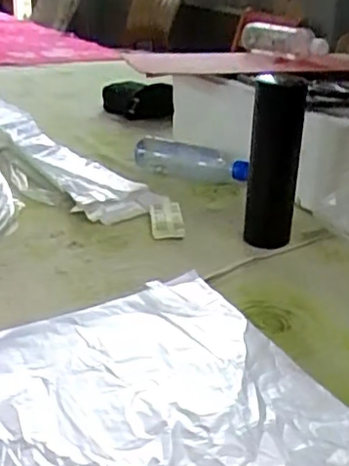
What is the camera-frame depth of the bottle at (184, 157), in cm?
104.8
